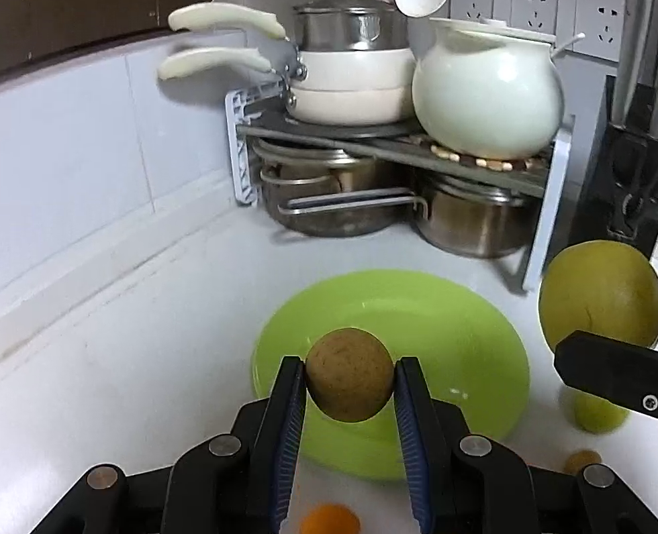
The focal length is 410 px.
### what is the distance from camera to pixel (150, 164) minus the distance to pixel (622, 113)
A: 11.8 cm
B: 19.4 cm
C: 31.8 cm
B: 19.4 cm

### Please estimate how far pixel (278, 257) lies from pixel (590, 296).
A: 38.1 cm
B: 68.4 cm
A: 38.1 cm

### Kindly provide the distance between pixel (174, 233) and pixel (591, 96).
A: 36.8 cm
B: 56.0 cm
B: 56.0 cm

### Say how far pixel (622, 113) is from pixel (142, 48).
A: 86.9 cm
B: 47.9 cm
B: 47.9 cm

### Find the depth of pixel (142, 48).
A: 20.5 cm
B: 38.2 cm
B: 38.2 cm

